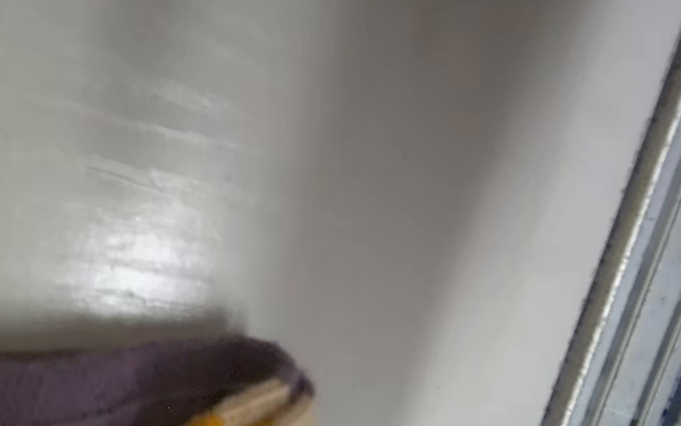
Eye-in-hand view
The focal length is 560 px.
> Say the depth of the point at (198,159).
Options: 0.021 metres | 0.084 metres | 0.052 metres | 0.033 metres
0.084 metres
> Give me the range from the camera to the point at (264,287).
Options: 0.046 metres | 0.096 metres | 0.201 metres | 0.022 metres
0.096 metres
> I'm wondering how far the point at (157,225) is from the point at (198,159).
0.011 metres
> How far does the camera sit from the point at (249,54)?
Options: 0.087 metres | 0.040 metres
0.087 metres
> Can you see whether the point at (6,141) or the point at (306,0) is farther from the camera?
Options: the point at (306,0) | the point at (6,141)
the point at (306,0)
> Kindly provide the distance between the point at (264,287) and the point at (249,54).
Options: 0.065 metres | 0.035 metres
0.035 metres
